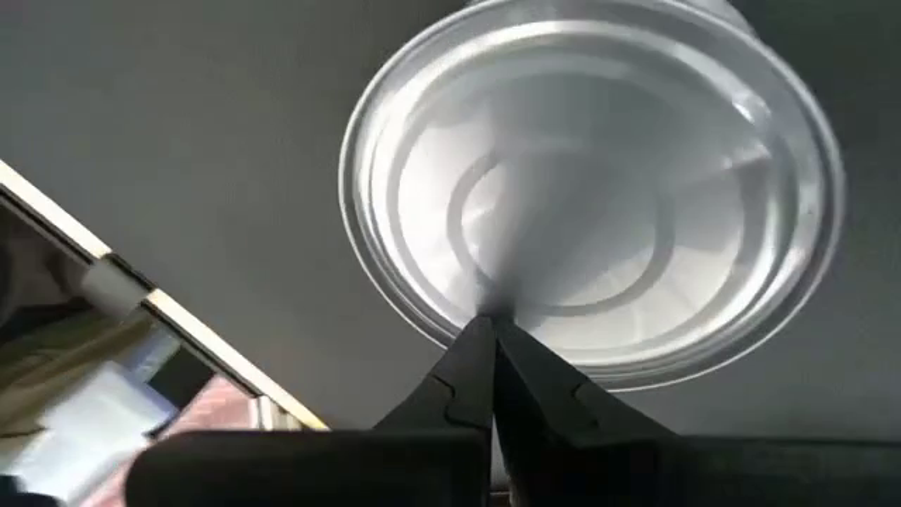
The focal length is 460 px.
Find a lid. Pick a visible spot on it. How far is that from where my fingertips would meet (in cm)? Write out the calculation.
Where the fingertips would meet: at (496, 333), depth ≈ 10.9 cm
Lid: at (593, 171), depth ≈ 10.0 cm
Ahead = object depth − fingertip depth = 10.0 − 10.9 = -0.9 cm
Right of the fingertips ≈ 2.0 cm
Down from the fingertips ≈ -3.7 cm
Distance = √(ahead² + right² + down²) = √((-0.9)² + 2.0² + (-3.7)²) = 4.3 cm
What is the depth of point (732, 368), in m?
0.132
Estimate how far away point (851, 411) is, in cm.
12.9
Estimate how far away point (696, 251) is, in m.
0.105
